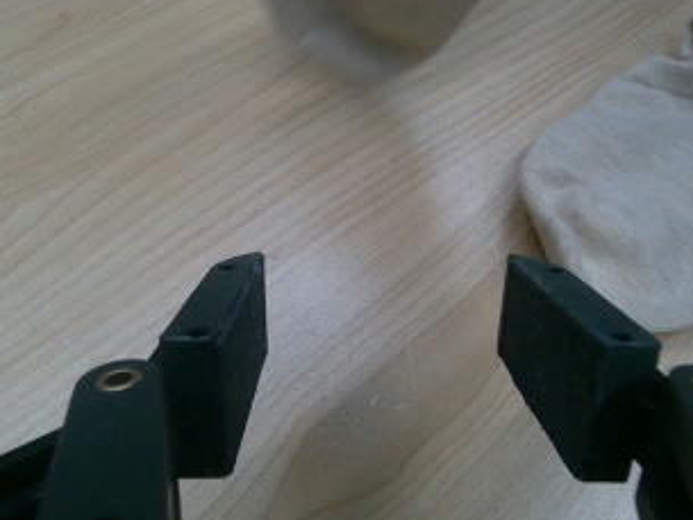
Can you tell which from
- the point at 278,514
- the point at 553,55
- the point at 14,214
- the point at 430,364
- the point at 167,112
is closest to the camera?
the point at 278,514

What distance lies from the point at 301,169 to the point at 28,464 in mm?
130

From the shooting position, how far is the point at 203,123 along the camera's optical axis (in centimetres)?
18.7

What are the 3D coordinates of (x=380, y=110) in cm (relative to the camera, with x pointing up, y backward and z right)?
(5.8, -19.3, 1.3)

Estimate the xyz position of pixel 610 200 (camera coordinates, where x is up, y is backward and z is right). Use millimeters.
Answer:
(19, -164, 87)

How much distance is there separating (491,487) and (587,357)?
0.07 m

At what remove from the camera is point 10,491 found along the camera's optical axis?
0.06 metres

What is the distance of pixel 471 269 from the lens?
6.16 inches

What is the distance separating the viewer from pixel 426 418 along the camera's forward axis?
5.22 inches

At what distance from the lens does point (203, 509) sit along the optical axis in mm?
120

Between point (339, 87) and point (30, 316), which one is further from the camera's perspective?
point (339, 87)

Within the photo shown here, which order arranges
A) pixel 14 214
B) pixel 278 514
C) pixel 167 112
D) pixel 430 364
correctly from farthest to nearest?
pixel 167 112
pixel 14 214
pixel 430 364
pixel 278 514

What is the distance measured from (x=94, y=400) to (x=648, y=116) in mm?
206

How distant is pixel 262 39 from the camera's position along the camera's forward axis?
0.704ft

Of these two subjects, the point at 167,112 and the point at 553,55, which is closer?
the point at 167,112

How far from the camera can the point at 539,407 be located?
3.42 inches

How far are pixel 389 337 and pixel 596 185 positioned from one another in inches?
3.58

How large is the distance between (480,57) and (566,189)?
0.08 m

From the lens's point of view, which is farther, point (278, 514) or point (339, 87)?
point (339, 87)

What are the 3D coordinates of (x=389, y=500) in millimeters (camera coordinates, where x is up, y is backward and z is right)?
(-60, -122, 11)

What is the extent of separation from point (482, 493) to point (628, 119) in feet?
0.49

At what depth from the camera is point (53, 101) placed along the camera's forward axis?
193 mm

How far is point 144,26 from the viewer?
218 millimetres
